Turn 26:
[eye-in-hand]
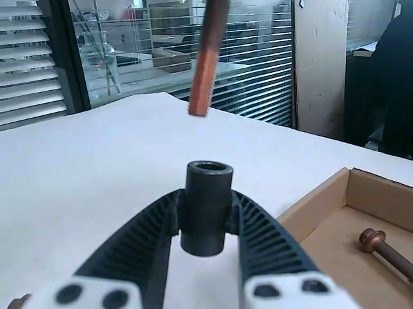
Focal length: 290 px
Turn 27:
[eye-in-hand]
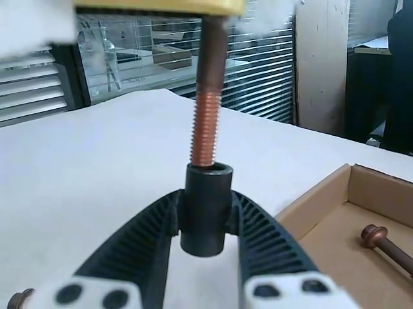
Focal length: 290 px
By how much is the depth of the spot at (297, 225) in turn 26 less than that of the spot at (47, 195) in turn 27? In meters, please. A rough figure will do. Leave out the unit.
0.06
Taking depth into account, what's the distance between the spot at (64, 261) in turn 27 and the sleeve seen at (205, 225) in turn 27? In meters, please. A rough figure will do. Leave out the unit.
0.17
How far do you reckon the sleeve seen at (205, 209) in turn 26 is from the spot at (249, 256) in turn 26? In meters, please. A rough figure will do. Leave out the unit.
0.03
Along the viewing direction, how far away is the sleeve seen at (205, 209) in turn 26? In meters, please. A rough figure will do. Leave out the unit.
0.12
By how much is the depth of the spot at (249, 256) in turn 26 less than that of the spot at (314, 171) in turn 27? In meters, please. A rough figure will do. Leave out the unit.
0.27
